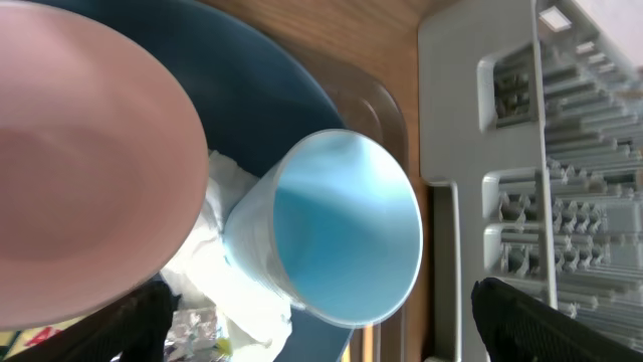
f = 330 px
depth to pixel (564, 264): 43 cm.
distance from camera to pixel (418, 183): 30 cm.
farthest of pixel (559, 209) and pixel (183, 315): Pixel (559, 209).
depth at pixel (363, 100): 26 cm.
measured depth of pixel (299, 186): 18 cm.
